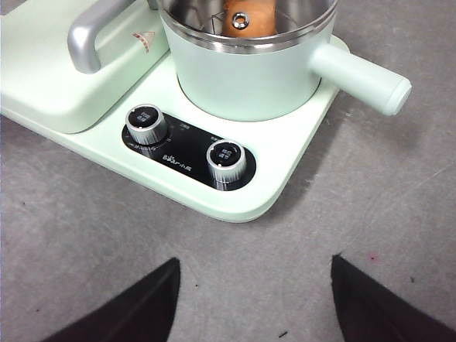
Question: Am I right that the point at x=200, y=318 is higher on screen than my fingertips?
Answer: no

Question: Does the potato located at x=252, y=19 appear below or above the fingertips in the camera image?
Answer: above

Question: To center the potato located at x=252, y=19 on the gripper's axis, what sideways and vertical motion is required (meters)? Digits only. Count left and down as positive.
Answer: +0.002, -0.095

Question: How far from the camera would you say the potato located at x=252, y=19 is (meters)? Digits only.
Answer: 0.295

